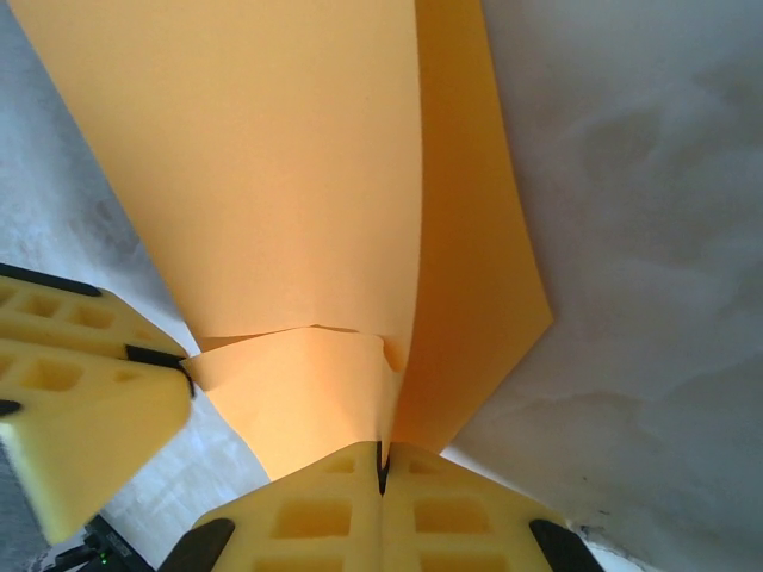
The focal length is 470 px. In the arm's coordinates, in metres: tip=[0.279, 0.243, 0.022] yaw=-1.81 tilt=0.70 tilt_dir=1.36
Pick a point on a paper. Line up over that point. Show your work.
Paper: pixel (271, 140)
Spot straight below the gripper: (404, 449)
Offset right in the picture ≈ -0.032 m
Offset up in the picture ≈ 0.059 m
Picture right, in the arm's axes = (cos(yaw), sin(yaw)) = (cos(-1.81), sin(-1.81)) = (-0.237, -0.972)
Picture up, in the arm's axes = (-sin(yaw), cos(yaw)) = (0.972, -0.237)
Move = offset right × picture right + offset up × picture up = -0.032 × (-0.237, -0.972) + 0.059 × (0.972, -0.237) = (0.065, 0.017) m
New position = tip + move = (0.279, 0.243) + (0.065, 0.017) = (0.344, 0.260) m
Distance to move = √(0.065² + 0.017²) = 0.067 m
Lined up to begin with (within 0.02 m)? 0.067 ≥ 0.02, so no
